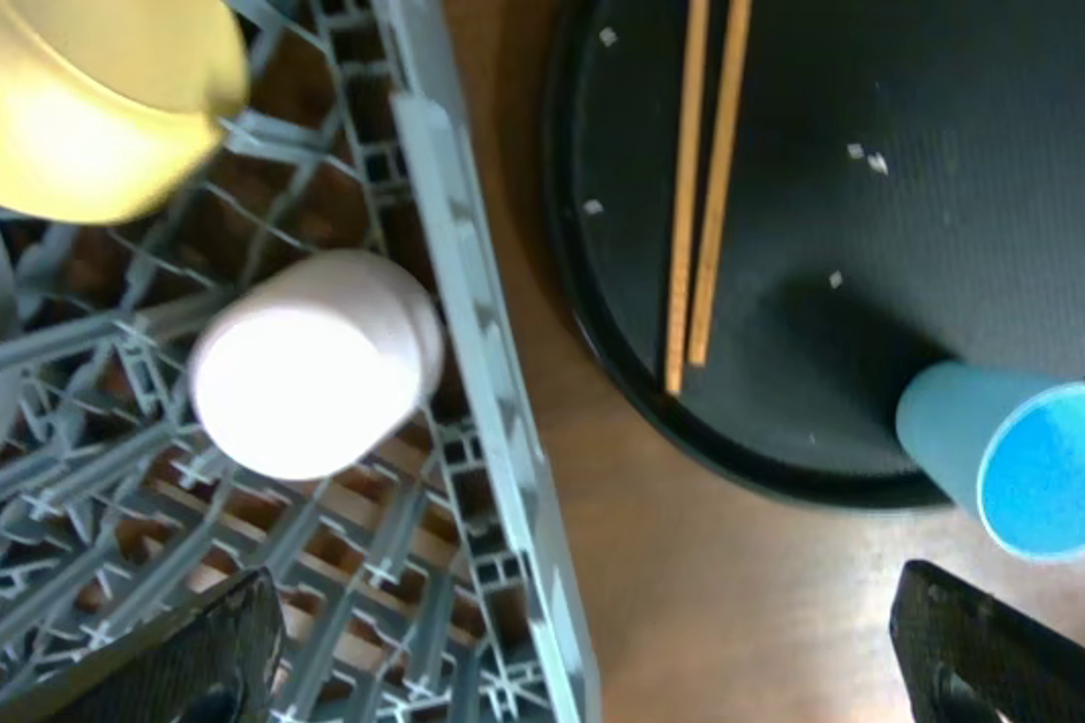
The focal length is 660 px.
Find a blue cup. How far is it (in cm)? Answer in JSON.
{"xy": [1031, 445], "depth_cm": 31.8}
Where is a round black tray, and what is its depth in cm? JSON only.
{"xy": [1027, 250], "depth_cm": 33.1}
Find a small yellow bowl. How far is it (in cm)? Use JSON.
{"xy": [92, 84], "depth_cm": 17.6}
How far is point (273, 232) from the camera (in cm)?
27.9
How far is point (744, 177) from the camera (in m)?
0.31
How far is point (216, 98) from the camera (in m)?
0.22
